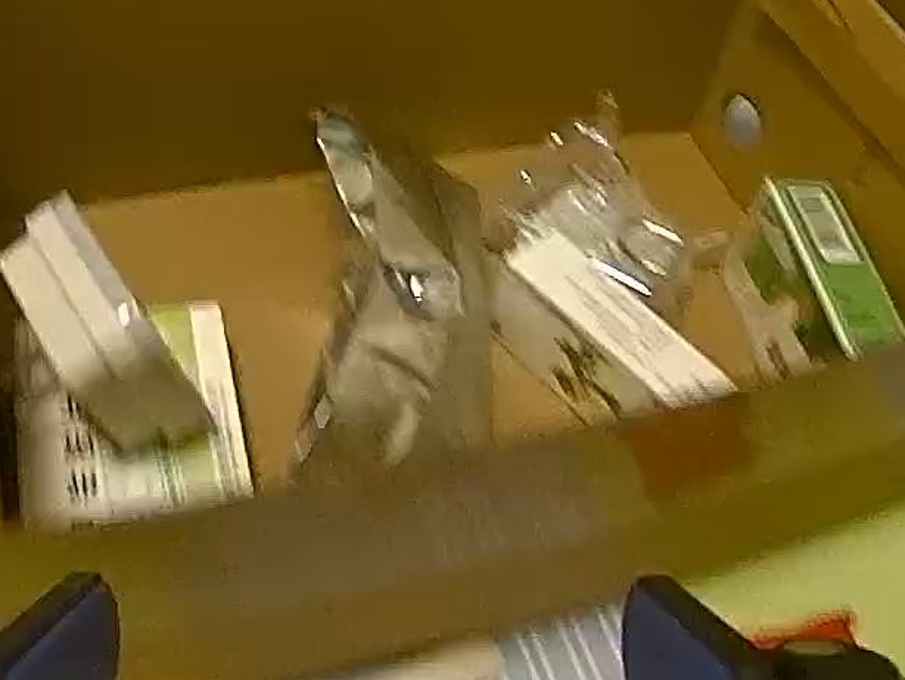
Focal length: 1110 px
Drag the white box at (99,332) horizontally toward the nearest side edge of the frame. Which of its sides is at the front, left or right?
left

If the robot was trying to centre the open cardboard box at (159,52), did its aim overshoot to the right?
yes

